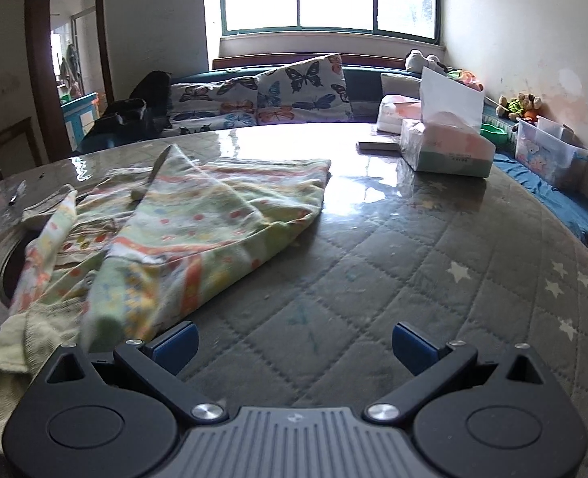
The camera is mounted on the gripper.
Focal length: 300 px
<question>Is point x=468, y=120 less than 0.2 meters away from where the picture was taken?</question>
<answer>No</answer>
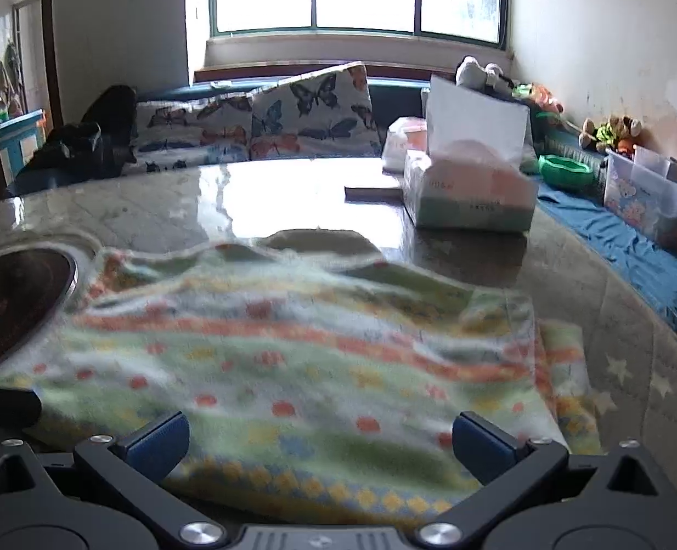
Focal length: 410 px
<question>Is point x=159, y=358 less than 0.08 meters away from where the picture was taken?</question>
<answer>No</answer>
